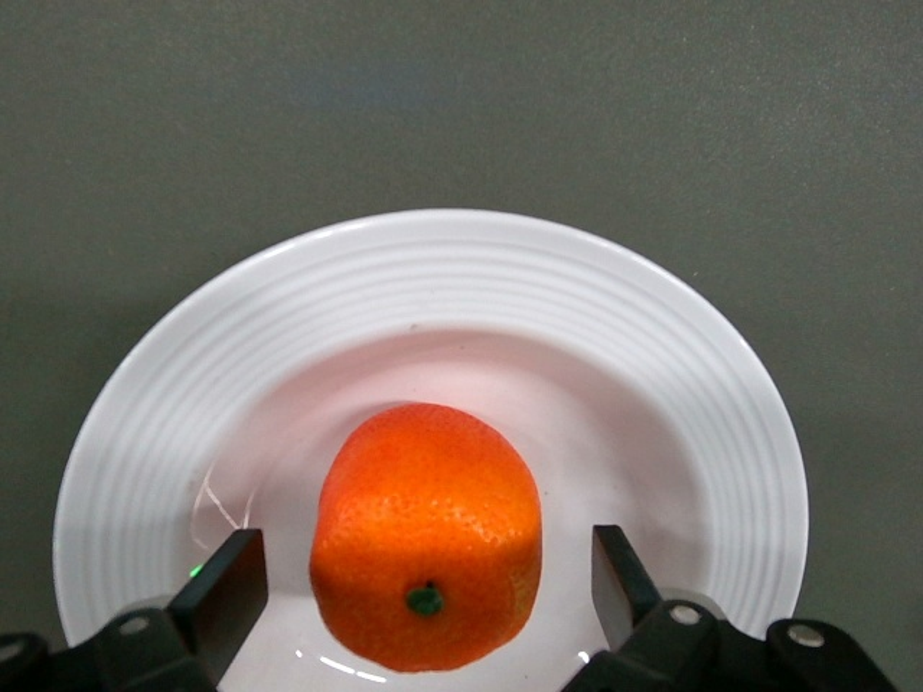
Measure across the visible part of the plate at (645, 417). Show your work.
Actual size ≈ 20.0 cm
Opposite edges: (72, 451), (797, 448)
Size in the image = √((797 − 72)² + (451 − 448)²) = 725 px
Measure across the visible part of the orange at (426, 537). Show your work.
Actual size ≈ 5.6 cm
Opposite edges: (315, 537), (540, 537)
Size in the image = 540 − 315 = 225 px
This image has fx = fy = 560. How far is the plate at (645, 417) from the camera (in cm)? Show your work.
Depth = focal length × actual size ÷ size in the image = 560 × 20.0 ÷ 725 = 15.4 cm
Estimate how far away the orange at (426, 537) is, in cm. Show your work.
Depth = focal length × actual size ÷ size in the image = 560 × 5.6 ÷ 225 = 13.9 cm
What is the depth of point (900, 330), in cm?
19.4
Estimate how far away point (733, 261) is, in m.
0.182
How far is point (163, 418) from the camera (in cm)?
14.4
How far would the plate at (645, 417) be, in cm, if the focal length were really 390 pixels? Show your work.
Depth = focal length × actual size ÷ size in the image = 390 × 20.0 ÷ 725 = 10.8 cm
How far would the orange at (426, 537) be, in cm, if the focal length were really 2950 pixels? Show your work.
Depth = focal length × actual size ÷ size in the image = 2950 × 5.6 ÷ 225 = 73.4 cm
